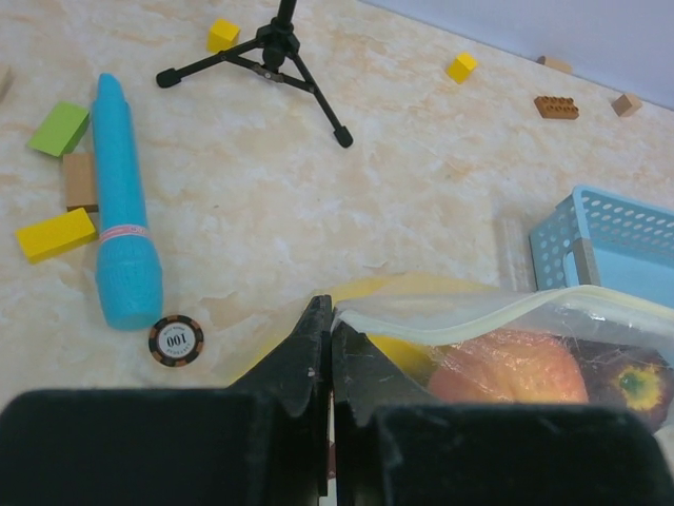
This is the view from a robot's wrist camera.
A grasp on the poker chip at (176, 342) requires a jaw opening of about 4.0 centimeters.
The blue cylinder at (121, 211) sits 33.9 centimeters from the camera.
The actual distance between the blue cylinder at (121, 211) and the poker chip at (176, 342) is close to 10.6 centimeters.
